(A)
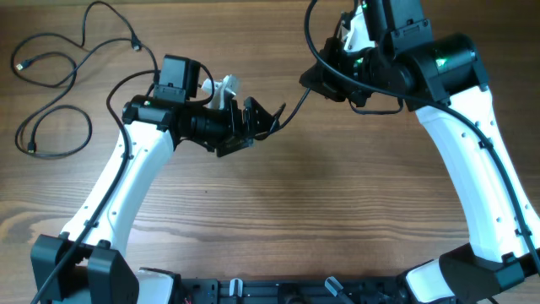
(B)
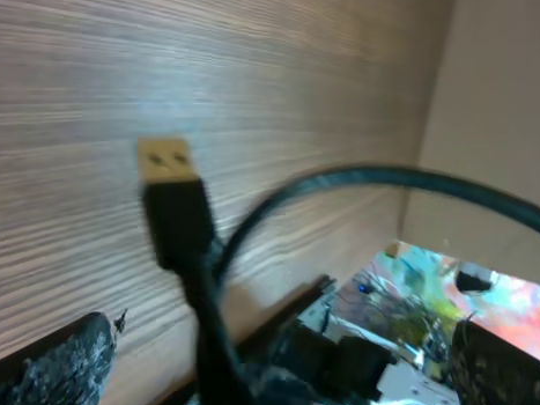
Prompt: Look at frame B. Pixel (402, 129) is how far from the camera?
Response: Roughly 0.715 m

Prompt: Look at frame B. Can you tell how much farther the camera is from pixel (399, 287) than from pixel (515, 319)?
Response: Roughly 0.419 m

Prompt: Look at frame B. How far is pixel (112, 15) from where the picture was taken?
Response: Roughly 0.232 m

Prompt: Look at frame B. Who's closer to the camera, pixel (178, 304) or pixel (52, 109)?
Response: Pixel (52, 109)

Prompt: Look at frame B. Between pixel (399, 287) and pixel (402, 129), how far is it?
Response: Roughly 1.896 m

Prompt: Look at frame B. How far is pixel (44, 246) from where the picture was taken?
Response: Roughly 0.241 m

